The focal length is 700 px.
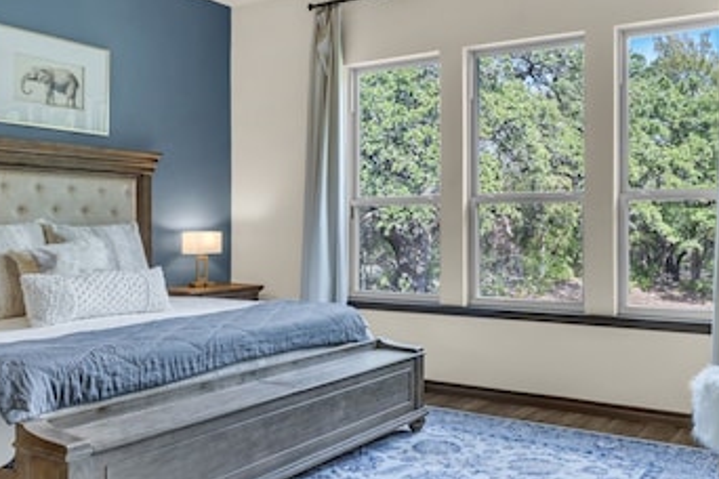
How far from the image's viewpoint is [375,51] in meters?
4.95

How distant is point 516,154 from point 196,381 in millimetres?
2424

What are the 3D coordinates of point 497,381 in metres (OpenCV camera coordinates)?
(0.89, 0.90, 4.44)

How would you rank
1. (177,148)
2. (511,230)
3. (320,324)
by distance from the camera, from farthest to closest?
(177,148) → (511,230) → (320,324)

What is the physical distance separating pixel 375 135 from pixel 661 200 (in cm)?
214

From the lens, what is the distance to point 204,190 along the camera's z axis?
5.64 m

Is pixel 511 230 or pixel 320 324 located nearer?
pixel 320 324

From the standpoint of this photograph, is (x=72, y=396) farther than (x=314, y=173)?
No

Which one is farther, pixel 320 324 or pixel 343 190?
pixel 343 190

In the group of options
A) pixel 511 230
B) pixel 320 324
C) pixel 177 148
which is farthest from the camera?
pixel 177 148

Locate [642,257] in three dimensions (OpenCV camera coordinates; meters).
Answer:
(1.66, 0.11, 3.92)

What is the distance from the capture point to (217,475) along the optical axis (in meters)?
2.81

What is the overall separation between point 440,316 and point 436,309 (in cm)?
5

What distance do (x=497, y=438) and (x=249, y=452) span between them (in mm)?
1352

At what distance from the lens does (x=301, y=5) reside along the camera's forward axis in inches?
212

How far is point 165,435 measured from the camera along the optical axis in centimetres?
262

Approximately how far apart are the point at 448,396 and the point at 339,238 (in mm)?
1343

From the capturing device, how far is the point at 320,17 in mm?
5162

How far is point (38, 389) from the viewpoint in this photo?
2.56 m

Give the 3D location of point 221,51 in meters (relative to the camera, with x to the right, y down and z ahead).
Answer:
(-1.05, -1.50, 5.73)

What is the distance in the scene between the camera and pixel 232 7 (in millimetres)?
5766

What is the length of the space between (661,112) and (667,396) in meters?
1.62

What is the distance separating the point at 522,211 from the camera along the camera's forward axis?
173 inches
